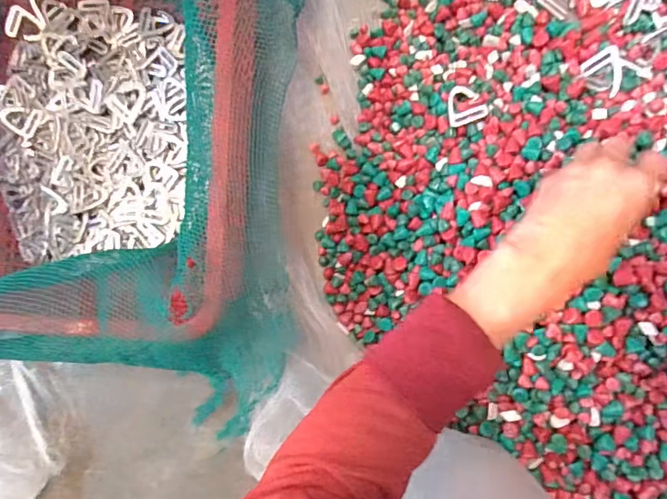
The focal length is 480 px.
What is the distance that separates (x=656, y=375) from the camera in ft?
1.33

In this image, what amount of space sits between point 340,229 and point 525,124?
20.3 cm

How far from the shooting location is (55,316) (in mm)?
423

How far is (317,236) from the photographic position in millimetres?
512

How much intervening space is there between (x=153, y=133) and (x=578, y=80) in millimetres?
435

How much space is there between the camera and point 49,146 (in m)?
0.55

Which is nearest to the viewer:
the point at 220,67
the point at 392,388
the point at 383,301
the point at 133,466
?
the point at 392,388

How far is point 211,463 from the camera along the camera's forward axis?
0.53 m

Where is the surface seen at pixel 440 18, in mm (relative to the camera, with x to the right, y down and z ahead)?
(109, -237, 493)

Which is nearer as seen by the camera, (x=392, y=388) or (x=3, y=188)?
(x=392, y=388)

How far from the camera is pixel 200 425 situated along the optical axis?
52.0 centimetres

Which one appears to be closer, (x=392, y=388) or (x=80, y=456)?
(x=392, y=388)

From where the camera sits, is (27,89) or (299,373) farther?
(27,89)

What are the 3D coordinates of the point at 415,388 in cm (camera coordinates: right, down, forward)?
(4.9, 8.2, 28.4)

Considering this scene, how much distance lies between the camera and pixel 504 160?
44.1 cm

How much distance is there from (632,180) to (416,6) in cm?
30.7

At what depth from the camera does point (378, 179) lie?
1.619 ft

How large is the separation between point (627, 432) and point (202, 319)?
38.1cm

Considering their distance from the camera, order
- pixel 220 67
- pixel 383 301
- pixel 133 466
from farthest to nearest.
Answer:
pixel 133 466 > pixel 383 301 > pixel 220 67

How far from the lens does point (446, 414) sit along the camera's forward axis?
291mm

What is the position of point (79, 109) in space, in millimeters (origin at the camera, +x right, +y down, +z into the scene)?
(-291, -160, 550)

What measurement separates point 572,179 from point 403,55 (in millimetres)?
249

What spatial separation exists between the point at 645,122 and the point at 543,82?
0.10 m
